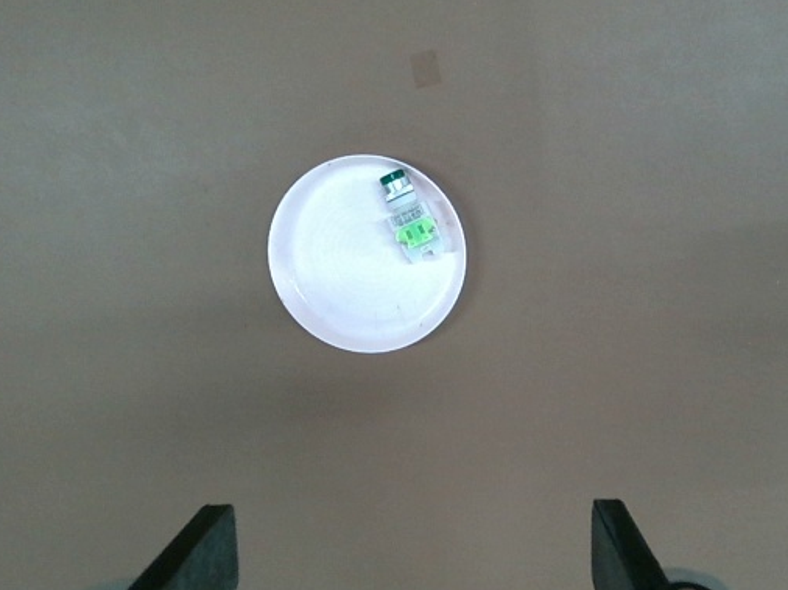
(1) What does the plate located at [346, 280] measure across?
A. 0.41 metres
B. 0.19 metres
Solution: B
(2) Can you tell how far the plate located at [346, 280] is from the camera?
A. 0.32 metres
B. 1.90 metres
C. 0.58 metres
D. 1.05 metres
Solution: C
